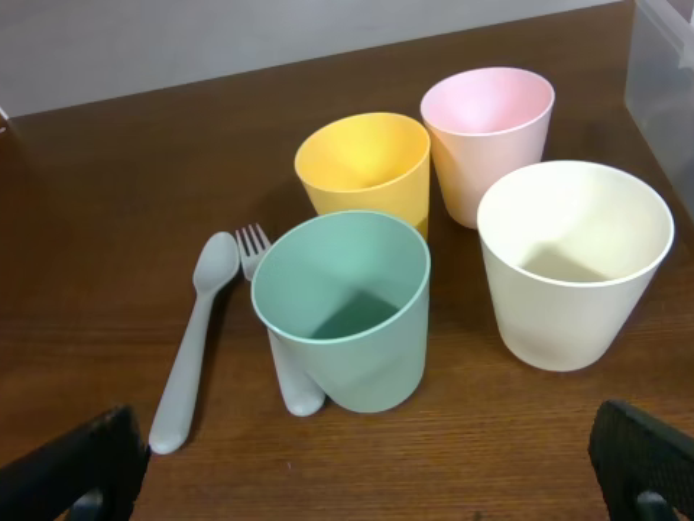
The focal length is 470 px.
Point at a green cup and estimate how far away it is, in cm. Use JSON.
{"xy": [340, 281], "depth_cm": 25.1}
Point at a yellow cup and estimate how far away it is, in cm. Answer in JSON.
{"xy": [363, 157], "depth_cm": 29.9}
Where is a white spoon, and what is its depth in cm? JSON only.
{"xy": [219, 261], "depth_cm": 33.2}
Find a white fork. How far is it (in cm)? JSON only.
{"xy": [302, 392], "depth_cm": 25.2}
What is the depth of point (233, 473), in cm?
23.5
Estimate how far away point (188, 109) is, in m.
0.543
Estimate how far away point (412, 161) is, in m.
0.277
